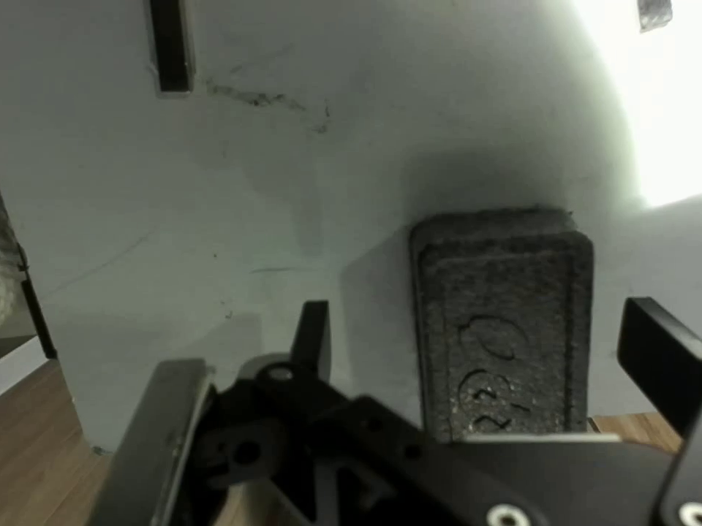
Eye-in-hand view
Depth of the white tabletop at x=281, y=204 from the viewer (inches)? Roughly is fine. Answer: Around 7 inches.
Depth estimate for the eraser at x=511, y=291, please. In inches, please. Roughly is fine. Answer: Around 6 inches.
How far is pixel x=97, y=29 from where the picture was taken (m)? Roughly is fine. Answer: Around 0.17 metres.
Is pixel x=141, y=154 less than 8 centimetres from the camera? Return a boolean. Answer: False
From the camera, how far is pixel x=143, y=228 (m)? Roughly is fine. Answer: Around 0.19 metres.
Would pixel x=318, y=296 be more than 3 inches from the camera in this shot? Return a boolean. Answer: True
